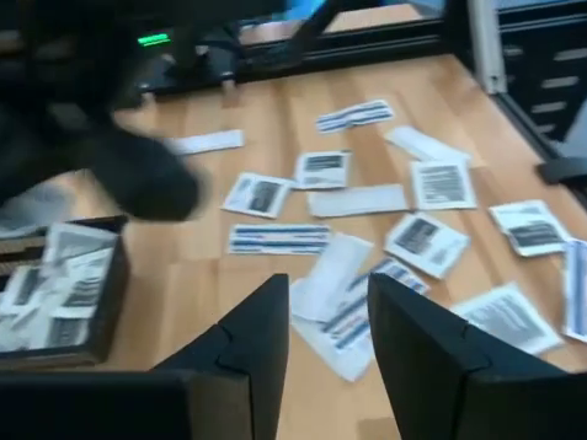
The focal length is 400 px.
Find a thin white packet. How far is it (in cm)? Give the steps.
Pixel: (350, 202)
Edge pixels: (309, 205), (404, 196)
Apparent size = sqrt((404 - 309)^2 + (205 - 196)^2) = 95 px
Actual size: about 8.8 cm
Distance = focal length * actual size / apparent size = 400 * 8.8 / 95 = 37.1 cm
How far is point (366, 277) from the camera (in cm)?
31.7
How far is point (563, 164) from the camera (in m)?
0.370
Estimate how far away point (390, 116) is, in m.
0.460
